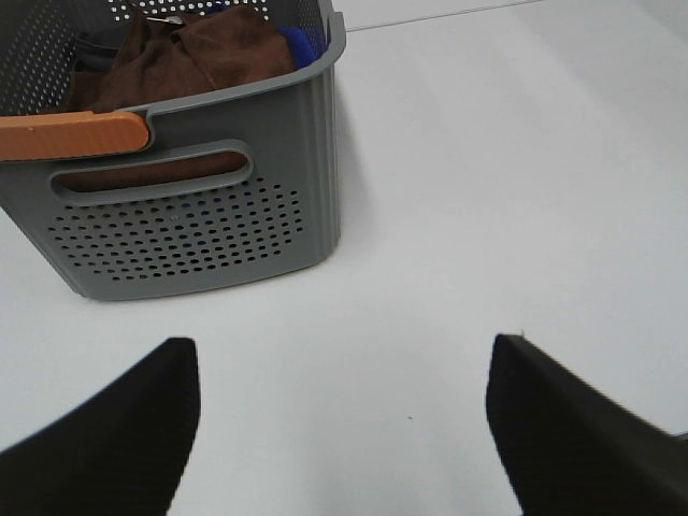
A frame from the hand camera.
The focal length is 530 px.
Q1. To keep the part of the grey perforated basket at 205,230 in the shot while discarding one half, right or left, which half goes?
A) right B) left
A1. A

Q2. Would an arrow drawn from the gripper pointing away from the orange handle aim to the left or right?
A) right B) left
A2. A

Q3. Which way should I slide the picture under the crop box to centre the dark-brown towel at 183,60, right or left?
A) left B) right
A3. B

Q4. Which vertical edge of the frame is the closest one to the orange handle, left or right?
A) right B) left
A4. B

